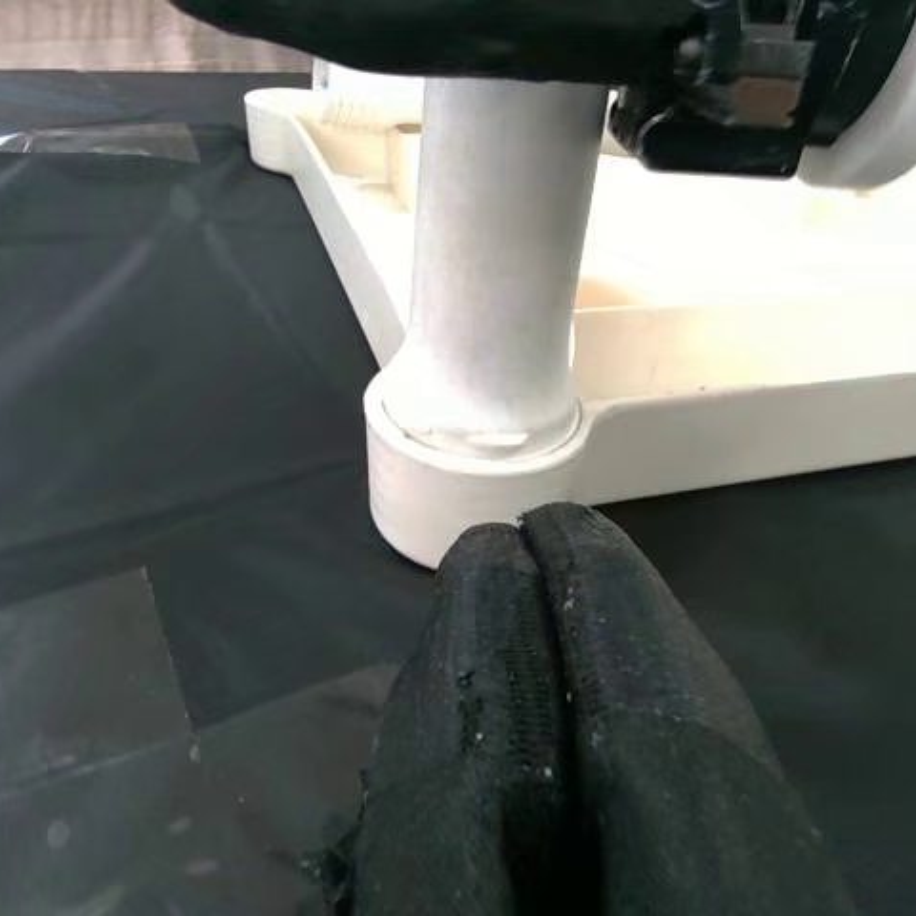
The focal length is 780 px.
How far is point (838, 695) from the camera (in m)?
0.17
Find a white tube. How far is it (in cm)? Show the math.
Location: (478, 380)
Edge pixels: (415, 261), (576, 275)
Size in the image = √((576 - 415)² + (275 - 261)²) = 162 px
Physical size ≈ 3.3 cm
Depth = focal length × physical size / size in the image = 780 × 3.3 / 162 = 15.9 cm
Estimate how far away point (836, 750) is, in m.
0.16
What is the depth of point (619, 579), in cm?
7.4
